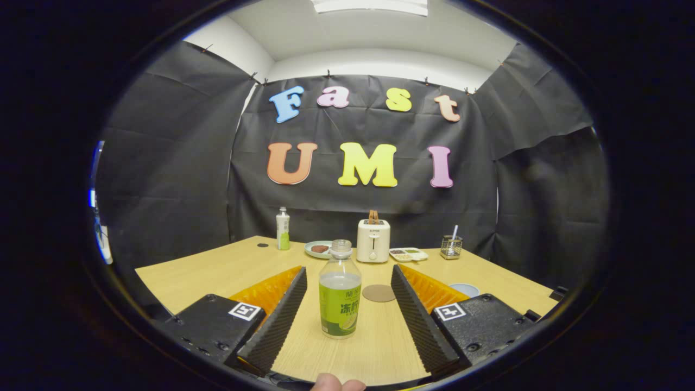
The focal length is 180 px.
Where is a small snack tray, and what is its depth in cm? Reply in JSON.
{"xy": [408, 254], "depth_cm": 66.5}
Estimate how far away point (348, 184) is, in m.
0.956
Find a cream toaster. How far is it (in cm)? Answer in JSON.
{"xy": [373, 240], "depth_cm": 60.3}
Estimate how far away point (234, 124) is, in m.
0.833
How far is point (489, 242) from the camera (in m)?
0.874
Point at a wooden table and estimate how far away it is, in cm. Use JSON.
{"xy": [217, 271], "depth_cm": 34.7}
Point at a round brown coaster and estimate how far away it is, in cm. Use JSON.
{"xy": [378, 293], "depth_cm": 36.4}
